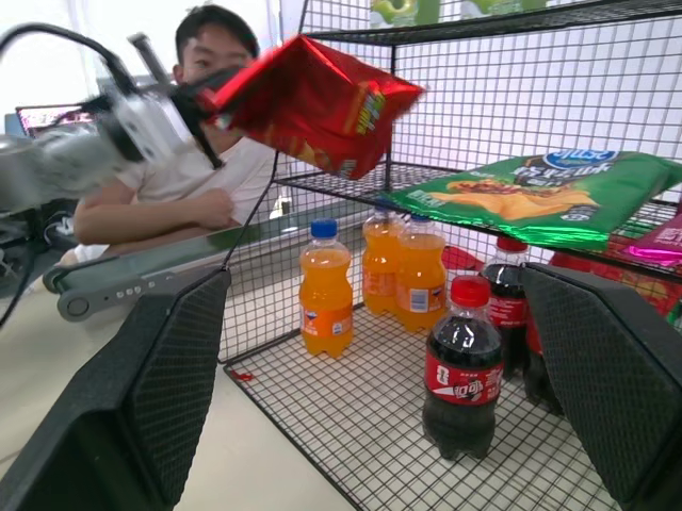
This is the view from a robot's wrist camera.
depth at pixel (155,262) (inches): 23.1
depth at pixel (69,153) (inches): 13.4
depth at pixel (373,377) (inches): 18.0
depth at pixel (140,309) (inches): 2.9
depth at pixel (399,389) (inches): 17.3
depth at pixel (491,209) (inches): 10.9
